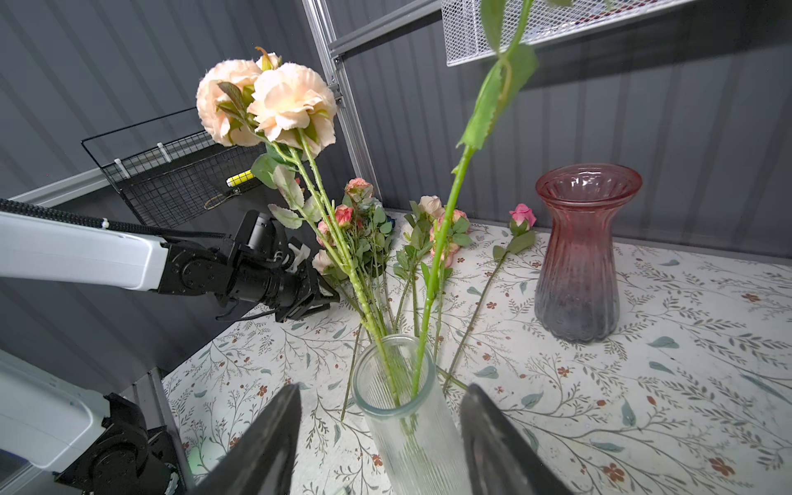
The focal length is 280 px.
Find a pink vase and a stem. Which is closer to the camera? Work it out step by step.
Pink vase: pixel (584, 191), depth ≈ 34.8 cm
Stem: pixel (477, 310), depth ≈ 48.1 cm
Depths: 34.8 < 48.1
Closer to the camera: pink vase
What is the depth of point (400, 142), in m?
0.811
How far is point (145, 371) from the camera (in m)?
0.617
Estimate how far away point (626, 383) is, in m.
0.337
